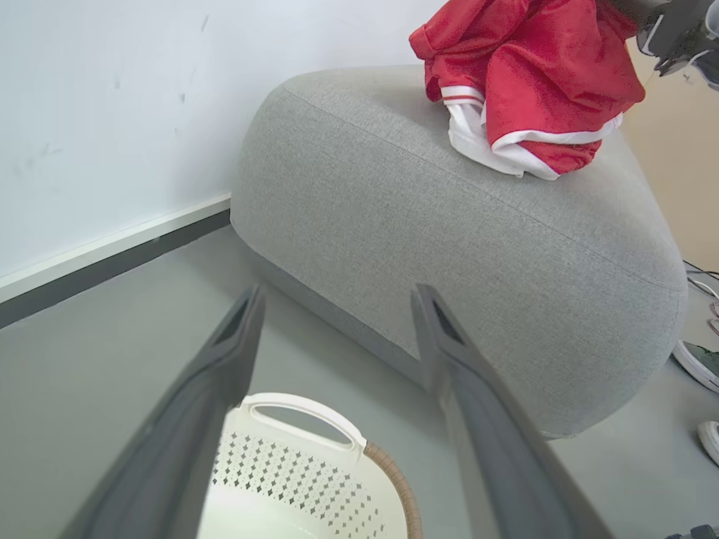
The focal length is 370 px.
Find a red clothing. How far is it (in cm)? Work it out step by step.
Location: (530, 72)
Endpoints: (425, 88), (644, 88)
Size in the image = 644 - 425 = 219 px
Actual size ~ 21.5 cm
Distance = focal length * actual size / size in the image = 370 * 21.5 / 219 = 36.3 cm
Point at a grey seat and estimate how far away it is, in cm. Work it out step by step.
Location: (455, 222)
Endpoints: (244, 140), (681, 326)
Size in the image = sqrt((681 - 244)**2 + (326 - 140)**2) = 475 px
Actual size ~ 52.2 cm
Distance = focal length * actual size / size in the image = 370 * 52.2 / 475 = 40.7 cm
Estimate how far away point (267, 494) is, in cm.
38.7
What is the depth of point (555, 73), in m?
0.356
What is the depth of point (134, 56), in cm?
40.1
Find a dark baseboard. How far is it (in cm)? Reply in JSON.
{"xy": [44, 295], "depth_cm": 44.7}
